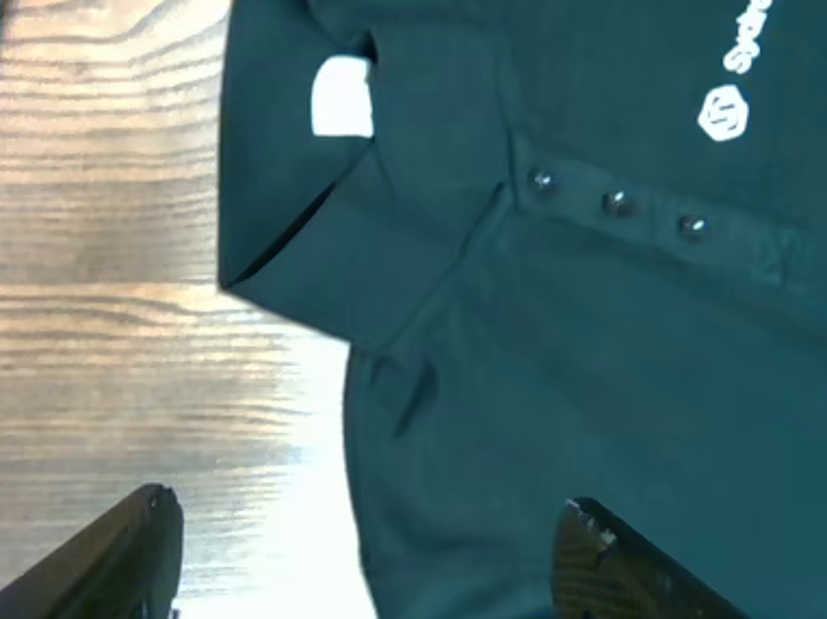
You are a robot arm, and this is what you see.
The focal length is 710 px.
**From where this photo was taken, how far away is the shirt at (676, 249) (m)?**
Estimated at 0.294 metres.

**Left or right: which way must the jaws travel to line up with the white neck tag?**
Easy: left.

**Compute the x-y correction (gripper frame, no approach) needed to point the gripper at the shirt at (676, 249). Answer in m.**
Shift 0.127 metres to the right and 0.048 metres down.

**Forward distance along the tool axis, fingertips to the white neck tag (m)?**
The white neck tag: 0.214 metres.

